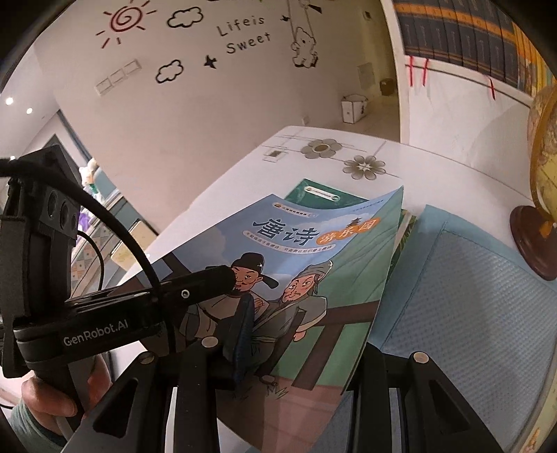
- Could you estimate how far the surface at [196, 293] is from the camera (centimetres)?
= 11.0
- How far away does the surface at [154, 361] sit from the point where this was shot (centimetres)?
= 6.4
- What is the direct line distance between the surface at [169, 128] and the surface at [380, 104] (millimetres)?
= 2535
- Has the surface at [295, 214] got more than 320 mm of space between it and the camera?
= Nope
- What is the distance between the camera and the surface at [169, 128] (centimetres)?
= 92.0
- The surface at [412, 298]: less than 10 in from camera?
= Yep
